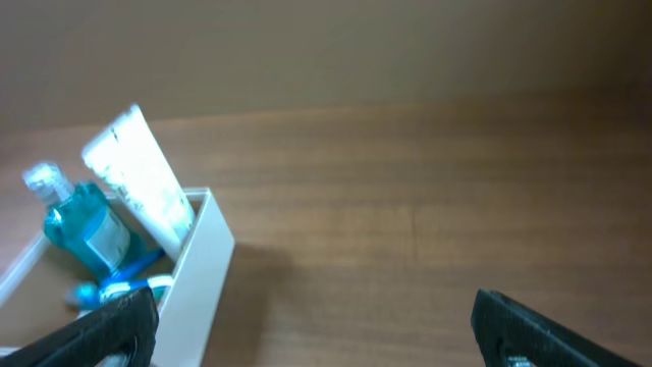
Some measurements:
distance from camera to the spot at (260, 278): 41.1 centimetres.
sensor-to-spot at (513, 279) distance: 37.0 centimetres.
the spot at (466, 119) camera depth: 59.8 centimetres.
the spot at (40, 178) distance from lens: 32.0 centimetres.
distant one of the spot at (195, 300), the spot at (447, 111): The spot at (447, 111).
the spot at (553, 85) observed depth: 62.2 centimetres.
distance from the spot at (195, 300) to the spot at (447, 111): 52.9 centimetres.
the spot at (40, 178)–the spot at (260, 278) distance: 25.1 centimetres.
